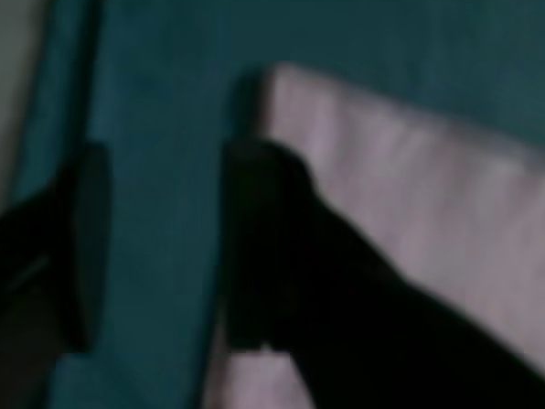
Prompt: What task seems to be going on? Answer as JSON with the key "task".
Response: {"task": "handling a piece of cloth with a gripper"}

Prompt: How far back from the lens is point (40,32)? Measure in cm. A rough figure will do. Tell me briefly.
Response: The distance between the lens and point (40,32) is 17 cm.

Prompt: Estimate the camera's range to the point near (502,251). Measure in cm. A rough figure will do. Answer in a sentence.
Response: The point near (502,251) has a depth from the camera of 29 cm.

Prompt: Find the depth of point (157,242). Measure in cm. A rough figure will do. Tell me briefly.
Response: The photo places point (157,242) at a depth of 19 cm.

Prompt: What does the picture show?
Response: A blurry close-up shows dark gripper fingers over a pale pinkish piece of what looks like cloth on a teal surface.

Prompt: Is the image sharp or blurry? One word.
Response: Blurry

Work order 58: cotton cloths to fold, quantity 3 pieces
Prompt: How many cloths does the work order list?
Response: The work order lists 3 pieces.

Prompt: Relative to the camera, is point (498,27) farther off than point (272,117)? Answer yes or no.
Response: yes

